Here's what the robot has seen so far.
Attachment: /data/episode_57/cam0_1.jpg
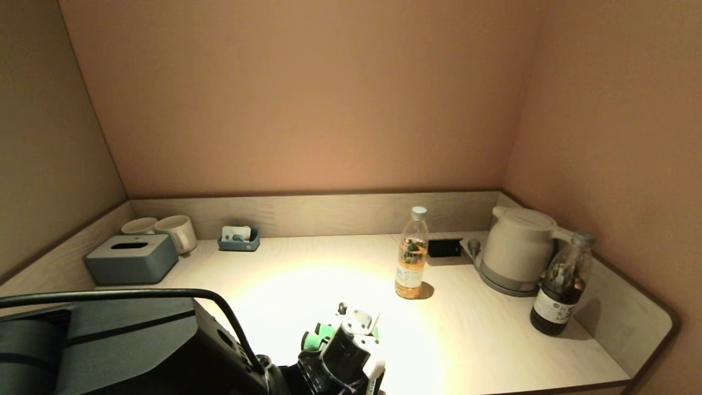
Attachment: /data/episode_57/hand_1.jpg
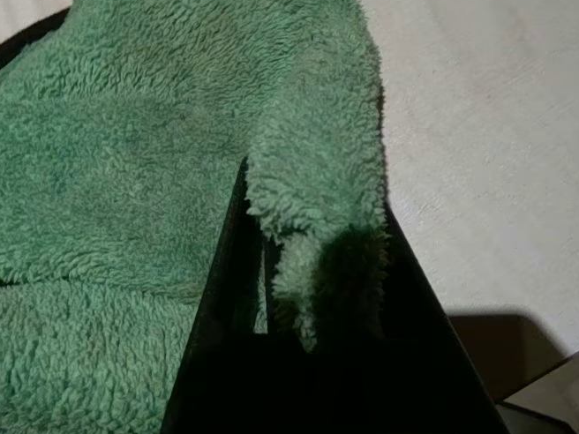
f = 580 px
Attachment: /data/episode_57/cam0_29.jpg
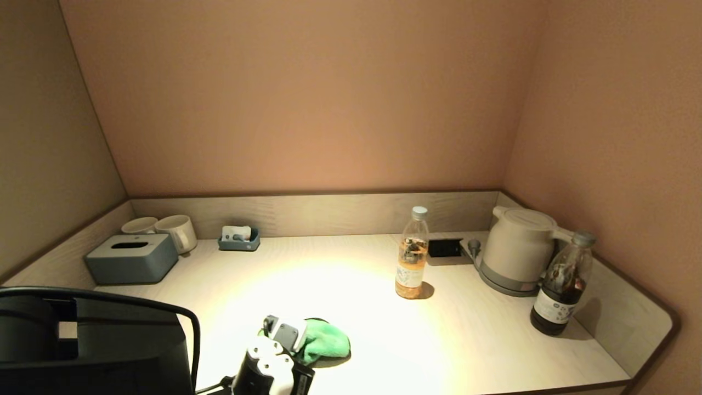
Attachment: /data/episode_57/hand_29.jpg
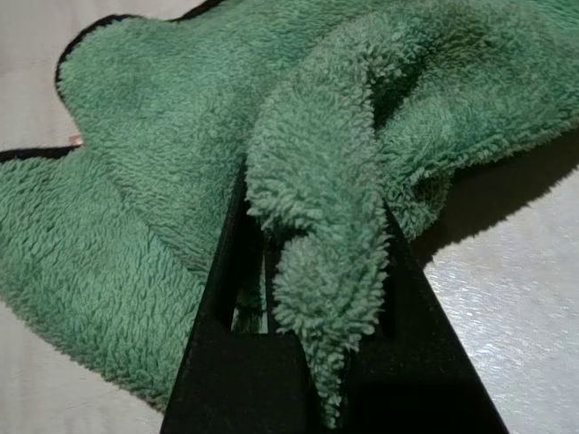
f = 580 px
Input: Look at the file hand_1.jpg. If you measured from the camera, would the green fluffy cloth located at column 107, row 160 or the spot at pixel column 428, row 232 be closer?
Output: The green fluffy cloth located at column 107, row 160
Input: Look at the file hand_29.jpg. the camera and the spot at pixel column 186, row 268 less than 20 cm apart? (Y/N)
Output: Y
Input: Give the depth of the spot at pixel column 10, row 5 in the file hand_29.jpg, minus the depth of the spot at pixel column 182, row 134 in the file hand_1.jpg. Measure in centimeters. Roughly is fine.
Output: 10 cm
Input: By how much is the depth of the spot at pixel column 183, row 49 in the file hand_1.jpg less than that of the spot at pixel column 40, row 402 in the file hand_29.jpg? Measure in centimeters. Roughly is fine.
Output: 3 cm
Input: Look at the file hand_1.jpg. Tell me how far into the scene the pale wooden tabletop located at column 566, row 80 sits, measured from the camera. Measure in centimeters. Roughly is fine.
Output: ~17 cm
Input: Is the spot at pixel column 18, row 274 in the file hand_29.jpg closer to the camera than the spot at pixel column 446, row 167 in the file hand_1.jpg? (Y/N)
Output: Y
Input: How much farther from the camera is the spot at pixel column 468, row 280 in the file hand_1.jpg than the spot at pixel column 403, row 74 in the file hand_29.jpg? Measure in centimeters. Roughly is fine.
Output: 4 cm
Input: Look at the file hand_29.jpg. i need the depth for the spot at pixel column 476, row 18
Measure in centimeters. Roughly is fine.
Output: ~12 cm
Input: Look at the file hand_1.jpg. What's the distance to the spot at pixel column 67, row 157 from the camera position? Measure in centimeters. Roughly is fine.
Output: ~13 cm
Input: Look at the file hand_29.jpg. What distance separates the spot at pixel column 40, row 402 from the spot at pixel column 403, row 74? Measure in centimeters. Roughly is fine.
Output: ~13 cm
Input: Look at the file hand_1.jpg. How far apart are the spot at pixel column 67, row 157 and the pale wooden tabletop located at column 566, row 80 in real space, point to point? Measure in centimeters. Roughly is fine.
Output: ~14 cm
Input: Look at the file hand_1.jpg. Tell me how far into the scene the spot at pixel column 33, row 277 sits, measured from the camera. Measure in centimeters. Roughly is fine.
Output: ~13 cm
